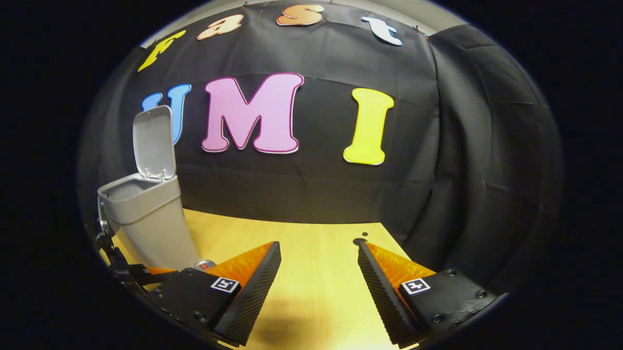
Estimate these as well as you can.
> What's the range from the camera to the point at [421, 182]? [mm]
I'd say 592 millimeters.
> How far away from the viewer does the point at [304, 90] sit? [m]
Its depth is about 0.440 meters.
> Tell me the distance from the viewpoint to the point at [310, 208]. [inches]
23.7 inches, roughly.
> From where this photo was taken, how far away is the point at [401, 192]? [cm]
That's 60.2 centimeters.
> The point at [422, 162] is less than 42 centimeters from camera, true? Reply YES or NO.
NO
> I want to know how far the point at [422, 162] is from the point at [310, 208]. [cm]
50.4 centimeters or so.
